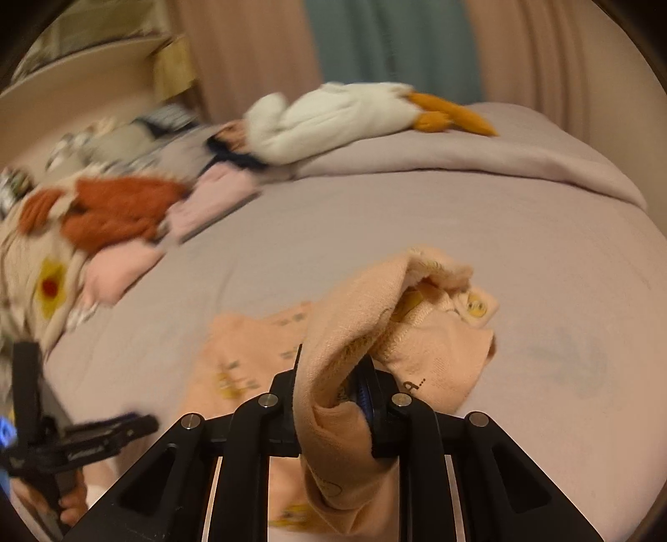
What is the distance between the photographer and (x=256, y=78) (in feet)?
3.344

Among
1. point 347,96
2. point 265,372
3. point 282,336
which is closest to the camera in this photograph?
point 265,372

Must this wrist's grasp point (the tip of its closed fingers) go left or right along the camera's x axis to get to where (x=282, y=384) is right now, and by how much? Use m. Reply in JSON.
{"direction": "left", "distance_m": 0.020}

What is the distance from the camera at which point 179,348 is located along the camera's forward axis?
295 mm

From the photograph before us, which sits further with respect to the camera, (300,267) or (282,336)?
(300,267)

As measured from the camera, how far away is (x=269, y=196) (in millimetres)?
601

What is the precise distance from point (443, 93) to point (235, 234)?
45.01 inches

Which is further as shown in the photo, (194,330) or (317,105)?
(317,105)

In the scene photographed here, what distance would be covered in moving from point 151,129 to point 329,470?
56.69 inches

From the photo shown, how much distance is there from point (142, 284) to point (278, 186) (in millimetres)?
420

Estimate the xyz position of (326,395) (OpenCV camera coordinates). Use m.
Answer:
(-0.002, 0.035, 0.080)

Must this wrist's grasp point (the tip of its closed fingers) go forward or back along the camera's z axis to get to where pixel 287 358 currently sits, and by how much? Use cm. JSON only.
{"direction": "forward", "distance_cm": 10.4}

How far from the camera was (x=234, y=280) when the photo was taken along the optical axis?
1.231ft

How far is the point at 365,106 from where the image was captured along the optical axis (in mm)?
540

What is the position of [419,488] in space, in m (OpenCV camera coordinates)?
(0.020, 0.046, 0.044)

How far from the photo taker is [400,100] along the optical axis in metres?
0.578

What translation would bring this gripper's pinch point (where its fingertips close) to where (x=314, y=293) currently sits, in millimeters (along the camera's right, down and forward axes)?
(-23, -29, 182)

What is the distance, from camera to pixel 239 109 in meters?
1.164

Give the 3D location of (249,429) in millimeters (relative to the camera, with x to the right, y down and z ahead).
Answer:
(-24, 41, 64)

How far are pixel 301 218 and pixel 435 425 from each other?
17.84 inches

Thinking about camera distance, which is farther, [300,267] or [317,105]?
[317,105]

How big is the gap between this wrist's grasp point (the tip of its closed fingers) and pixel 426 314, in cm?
6.5

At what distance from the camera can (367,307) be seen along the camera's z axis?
9.0 centimetres

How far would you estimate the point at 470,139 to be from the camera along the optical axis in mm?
462

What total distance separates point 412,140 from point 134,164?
1.042 meters

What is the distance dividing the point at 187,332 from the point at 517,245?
479mm

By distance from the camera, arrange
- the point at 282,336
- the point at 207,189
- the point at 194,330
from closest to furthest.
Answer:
the point at 282,336
the point at 194,330
the point at 207,189
